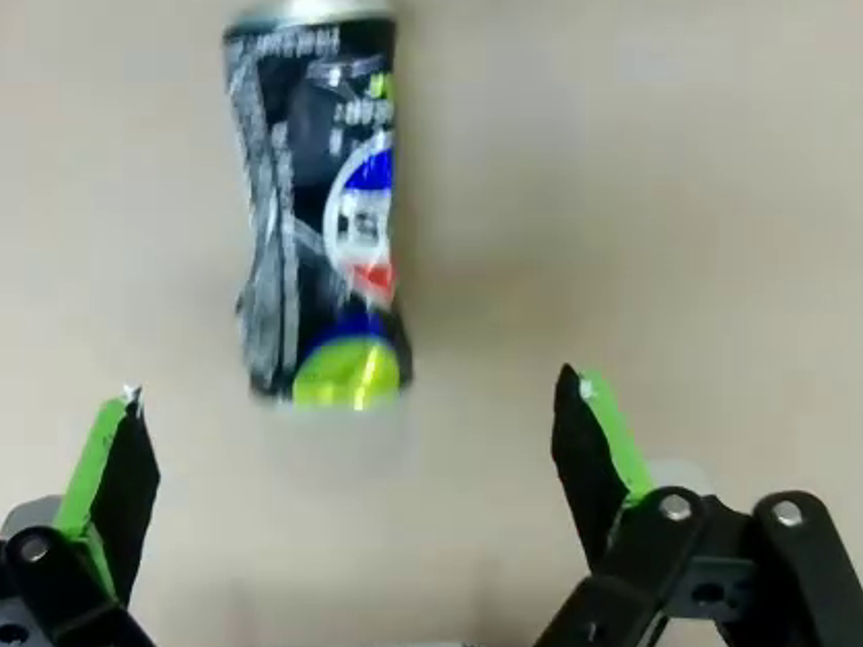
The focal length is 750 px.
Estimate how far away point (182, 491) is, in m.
0.269
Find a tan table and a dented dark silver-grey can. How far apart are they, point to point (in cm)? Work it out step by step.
Tan table: at (734, 132), depth ≈ 21.7 cm
Dented dark silver-grey can: at (320, 219), depth ≈ 20.1 cm
Difference in the image plane ≈ 13.7 cm
Depth difference = 21.7 - 20.1 = 1.6 cm
Straight-line distance = sqrt(difference in the image plane^2 + depth difference^2) = sqrt(13.7^2 + 1.6^2) = 13.8 cm
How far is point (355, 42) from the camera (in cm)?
19.2
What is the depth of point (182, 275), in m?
0.257
